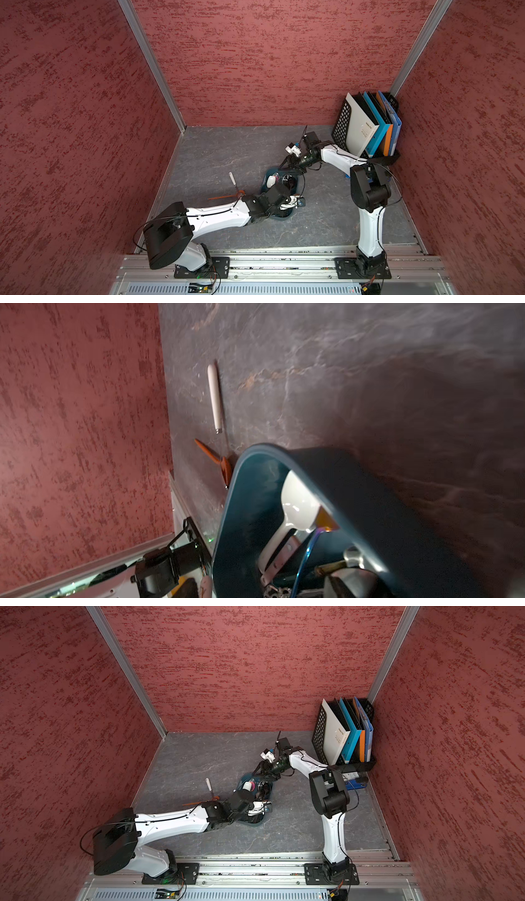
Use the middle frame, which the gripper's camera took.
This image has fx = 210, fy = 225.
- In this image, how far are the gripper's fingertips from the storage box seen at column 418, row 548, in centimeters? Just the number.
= 7.2
